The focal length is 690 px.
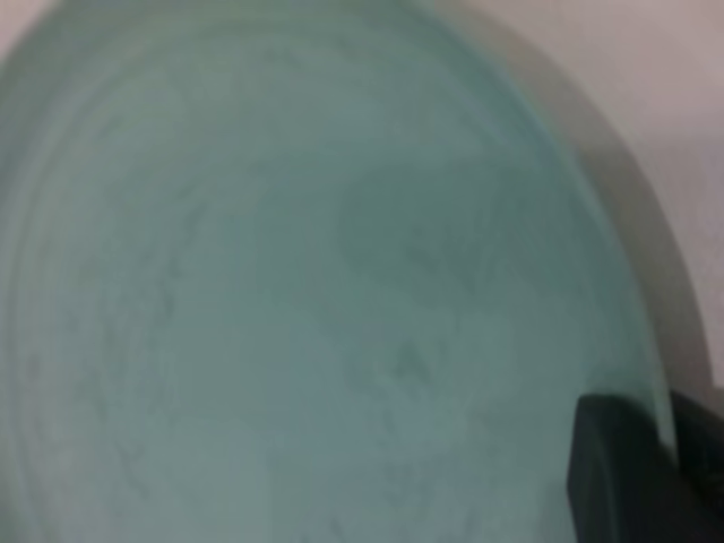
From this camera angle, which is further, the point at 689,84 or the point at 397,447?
the point at 397,447

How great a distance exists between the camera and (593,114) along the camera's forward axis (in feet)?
0.416

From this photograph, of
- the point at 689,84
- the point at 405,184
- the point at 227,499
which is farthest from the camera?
the point at 227,499

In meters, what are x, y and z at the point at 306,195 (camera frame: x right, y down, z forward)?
(-0.011, -0.018, 0.154)

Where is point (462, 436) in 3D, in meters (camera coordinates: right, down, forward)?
(0.021, 0.032, 0.137)

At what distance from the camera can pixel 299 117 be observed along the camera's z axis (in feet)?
0.504

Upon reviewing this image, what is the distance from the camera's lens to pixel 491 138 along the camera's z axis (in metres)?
0.133

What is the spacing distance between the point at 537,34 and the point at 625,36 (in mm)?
16

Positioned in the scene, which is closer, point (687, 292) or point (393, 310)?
point (687, 292)

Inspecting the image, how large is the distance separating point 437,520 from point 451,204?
0.065m

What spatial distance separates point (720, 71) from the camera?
0.115 meters

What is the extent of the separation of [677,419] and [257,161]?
0.102 meters

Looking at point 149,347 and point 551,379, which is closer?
point 551,379

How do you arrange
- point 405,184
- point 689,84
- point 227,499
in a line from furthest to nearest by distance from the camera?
1. point 227,499
2. point 405,184
3. point 689,84

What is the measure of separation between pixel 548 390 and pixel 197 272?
0.089 meters

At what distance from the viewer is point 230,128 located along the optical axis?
163 mm

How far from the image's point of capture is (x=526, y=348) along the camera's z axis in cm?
13.0

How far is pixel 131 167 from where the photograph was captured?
7.09 inches

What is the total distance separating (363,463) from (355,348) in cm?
2.5

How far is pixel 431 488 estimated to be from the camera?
0.142 metres

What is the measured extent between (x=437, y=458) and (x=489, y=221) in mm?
49

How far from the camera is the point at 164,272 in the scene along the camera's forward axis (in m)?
0.176

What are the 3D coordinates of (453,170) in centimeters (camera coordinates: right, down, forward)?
(1.9, -2.1, 13.6)
